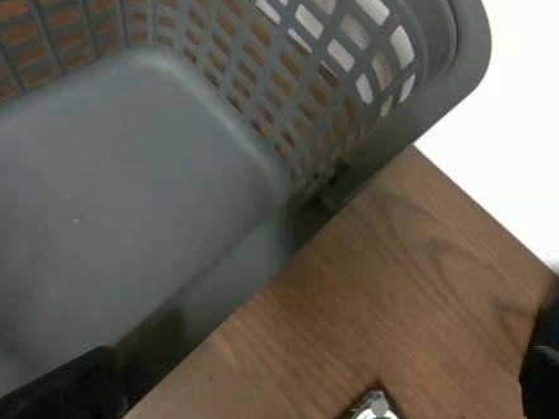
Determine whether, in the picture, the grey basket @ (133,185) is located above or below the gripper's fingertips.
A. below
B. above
B
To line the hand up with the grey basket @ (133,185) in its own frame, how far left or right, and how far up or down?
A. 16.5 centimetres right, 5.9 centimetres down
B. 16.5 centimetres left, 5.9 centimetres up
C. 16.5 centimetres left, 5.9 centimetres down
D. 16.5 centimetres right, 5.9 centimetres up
C
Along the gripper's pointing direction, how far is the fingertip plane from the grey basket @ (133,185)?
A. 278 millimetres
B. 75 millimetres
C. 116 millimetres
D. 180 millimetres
A
